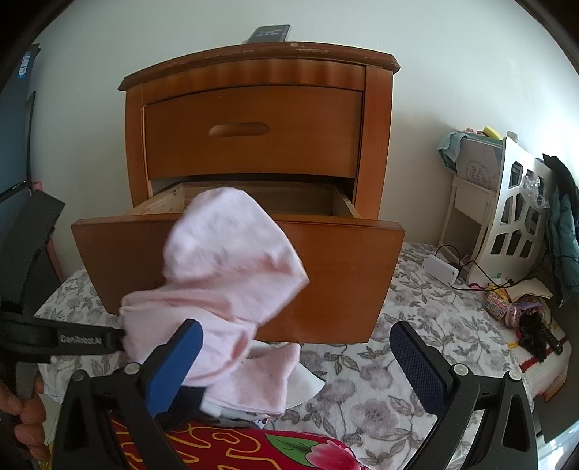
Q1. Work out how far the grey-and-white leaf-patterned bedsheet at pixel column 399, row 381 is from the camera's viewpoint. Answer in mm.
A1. Approximately 276 millimeters.

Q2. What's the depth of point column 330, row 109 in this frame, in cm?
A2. Approximately 30.0 centimeters.

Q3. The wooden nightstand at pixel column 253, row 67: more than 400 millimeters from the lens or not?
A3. No.

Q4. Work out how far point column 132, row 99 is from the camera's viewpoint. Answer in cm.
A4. Approximately 28.0 centimeters.

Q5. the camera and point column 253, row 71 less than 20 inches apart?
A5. Yes.

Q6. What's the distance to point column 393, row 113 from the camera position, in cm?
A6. Approximately 59.5 centimeters.

